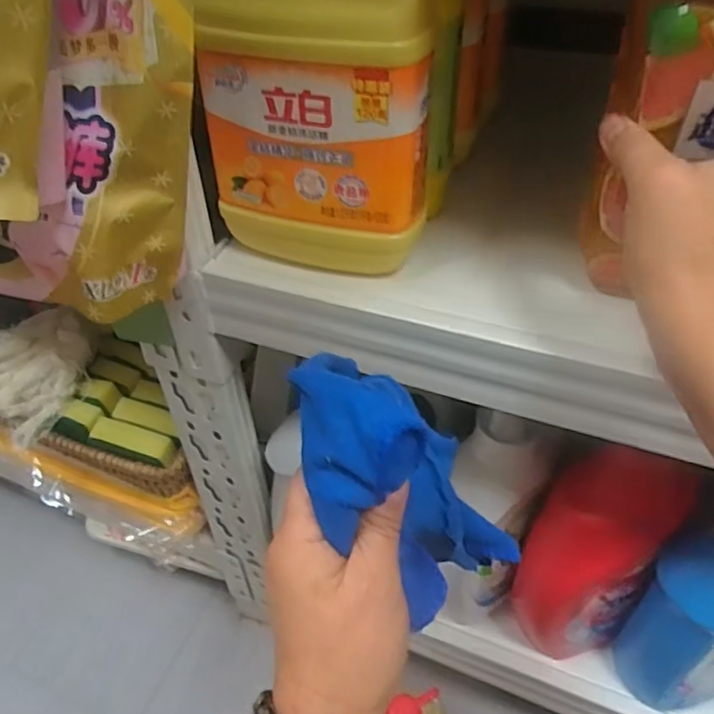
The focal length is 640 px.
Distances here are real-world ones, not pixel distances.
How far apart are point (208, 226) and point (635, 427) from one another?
1.044 feet

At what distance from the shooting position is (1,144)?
0.27 metres

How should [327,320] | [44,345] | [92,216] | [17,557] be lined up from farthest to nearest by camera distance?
[17,557] → [44,345] → [327,320] → [92,216]

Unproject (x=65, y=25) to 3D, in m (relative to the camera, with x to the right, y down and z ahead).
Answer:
(-0.147, -0.167, 0.307)

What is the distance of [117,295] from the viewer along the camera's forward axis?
372mm

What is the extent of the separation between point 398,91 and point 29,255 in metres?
0.23

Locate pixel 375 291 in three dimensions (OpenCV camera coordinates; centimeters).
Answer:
(1.2, -4.5, 43.6)

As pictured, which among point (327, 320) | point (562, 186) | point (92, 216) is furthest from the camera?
point (562, 186)

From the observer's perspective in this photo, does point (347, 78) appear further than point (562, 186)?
No

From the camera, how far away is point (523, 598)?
664 millimetres

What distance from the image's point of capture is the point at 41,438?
27.91 inches

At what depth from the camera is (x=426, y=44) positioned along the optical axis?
354 mm

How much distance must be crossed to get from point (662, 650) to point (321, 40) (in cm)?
58.9

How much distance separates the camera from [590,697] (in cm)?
68.1

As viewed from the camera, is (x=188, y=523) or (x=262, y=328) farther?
(x=188, y=523)

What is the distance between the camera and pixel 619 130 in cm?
33.1

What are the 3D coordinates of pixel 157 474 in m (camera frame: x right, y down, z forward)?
(-0.208, 0.121, 0.668)

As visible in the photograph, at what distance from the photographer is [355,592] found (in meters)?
0.29

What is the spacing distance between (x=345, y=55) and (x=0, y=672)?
0.97 meters

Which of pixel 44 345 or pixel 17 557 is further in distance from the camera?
pixel 17 557

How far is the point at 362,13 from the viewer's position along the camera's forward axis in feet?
1.10

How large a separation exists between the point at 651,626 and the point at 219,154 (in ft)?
1.82

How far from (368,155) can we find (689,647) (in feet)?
1.64
